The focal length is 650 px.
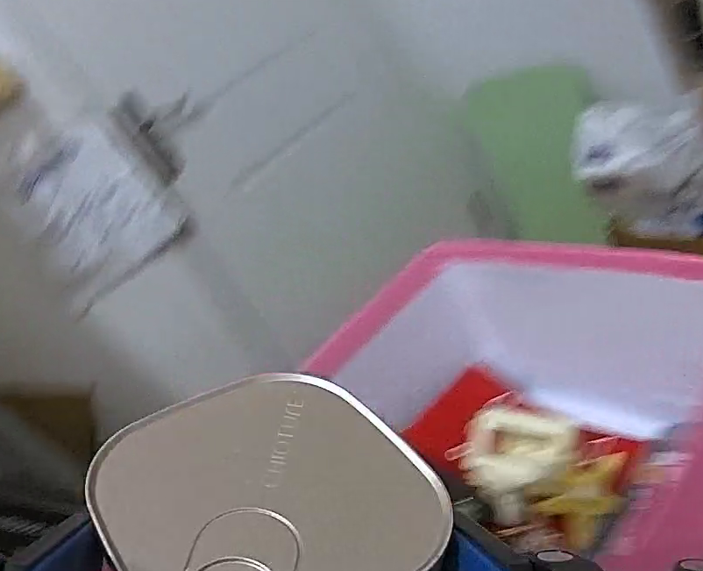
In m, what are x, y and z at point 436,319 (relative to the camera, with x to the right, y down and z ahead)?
(0.050, 0.019, 0.381)

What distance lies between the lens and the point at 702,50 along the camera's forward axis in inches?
37.91

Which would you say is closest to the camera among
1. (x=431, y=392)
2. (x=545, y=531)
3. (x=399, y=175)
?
(x=545, y=531)

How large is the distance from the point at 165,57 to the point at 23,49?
0.312 metres

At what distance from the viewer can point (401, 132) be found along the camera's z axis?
1.722 meters

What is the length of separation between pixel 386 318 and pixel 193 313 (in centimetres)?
109.4

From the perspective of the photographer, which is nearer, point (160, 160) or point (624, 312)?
point (624, 312)

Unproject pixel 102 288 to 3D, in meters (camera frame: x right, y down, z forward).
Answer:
(-0.510, -0.003, 1.283)

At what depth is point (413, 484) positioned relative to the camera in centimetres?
12.1

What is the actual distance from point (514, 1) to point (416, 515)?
1.576 metres

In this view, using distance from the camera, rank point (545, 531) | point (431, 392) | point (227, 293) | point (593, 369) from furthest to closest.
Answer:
point (227, 293) > point (431, 392) > point (593, 369) > point (545, 531)

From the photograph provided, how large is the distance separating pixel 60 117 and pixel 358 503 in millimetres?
1316

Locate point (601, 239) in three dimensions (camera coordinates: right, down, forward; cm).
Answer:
(65.0, -13.5, 161.7)

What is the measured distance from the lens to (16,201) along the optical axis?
46.53 inches

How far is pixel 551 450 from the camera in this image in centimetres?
29.6

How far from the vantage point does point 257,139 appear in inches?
58.13

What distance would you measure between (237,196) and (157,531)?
138.1 centimetres

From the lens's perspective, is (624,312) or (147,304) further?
(147,304)

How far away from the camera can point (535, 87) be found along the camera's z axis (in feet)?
5.092

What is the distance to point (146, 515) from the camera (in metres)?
0.111

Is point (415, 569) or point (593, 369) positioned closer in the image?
point (415, 569)

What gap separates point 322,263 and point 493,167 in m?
0.608

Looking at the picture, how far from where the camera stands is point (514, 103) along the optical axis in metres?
1.631
